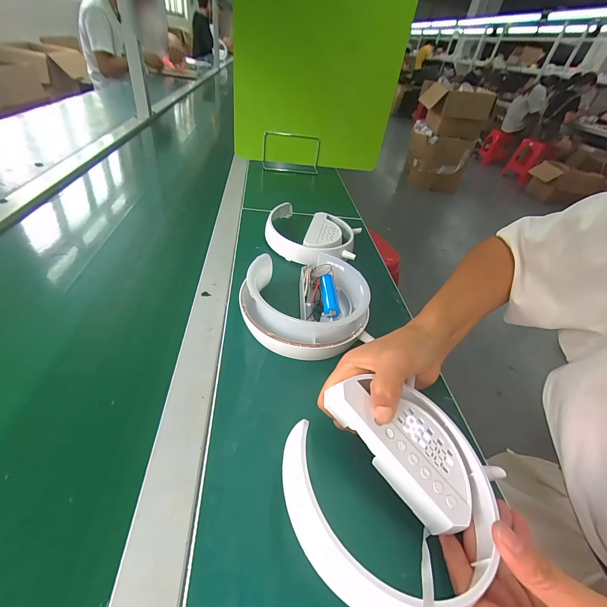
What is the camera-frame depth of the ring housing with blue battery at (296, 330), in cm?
36.6
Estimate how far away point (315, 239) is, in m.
0.49
